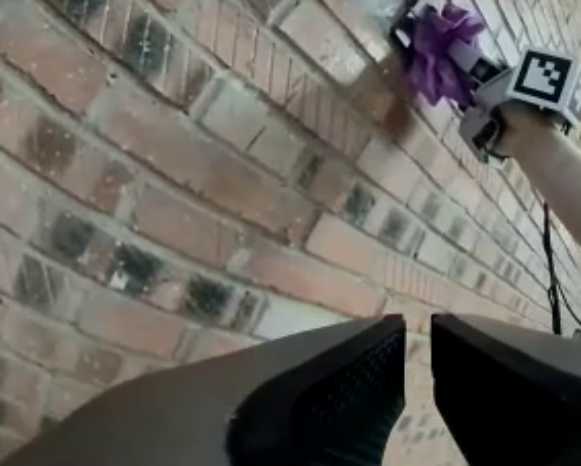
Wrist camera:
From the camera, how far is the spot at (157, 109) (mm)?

285 millimeters

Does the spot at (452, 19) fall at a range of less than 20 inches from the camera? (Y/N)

Y

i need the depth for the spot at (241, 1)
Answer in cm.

26.7 centimeters

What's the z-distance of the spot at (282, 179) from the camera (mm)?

356 millimeters

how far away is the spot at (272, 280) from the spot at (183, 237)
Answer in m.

0.115 meters

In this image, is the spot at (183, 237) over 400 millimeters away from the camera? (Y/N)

N

